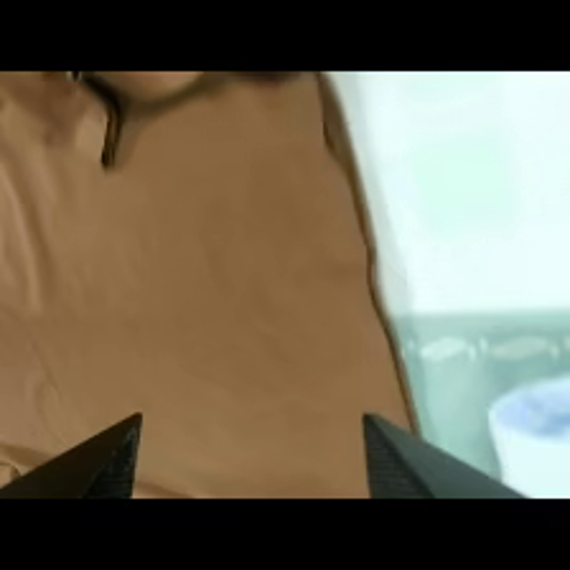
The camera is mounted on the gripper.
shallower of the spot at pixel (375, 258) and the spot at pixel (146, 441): The spot at pixel (375, 258)
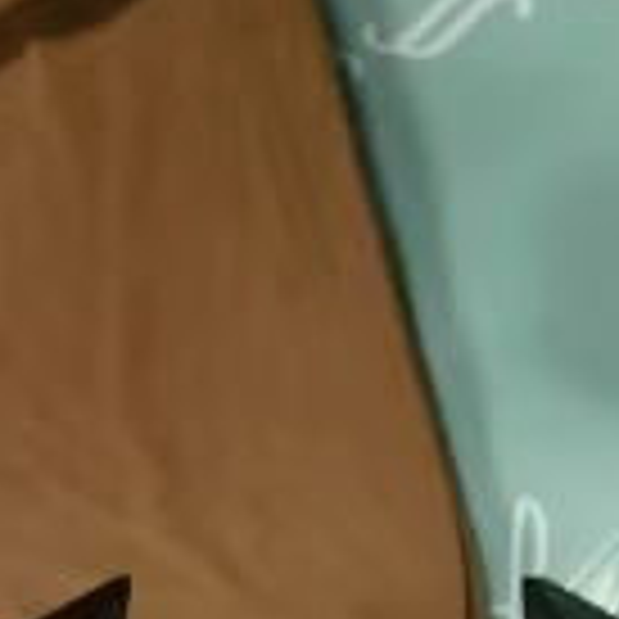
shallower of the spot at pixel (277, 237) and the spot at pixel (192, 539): The spot at pixel (277, 237)
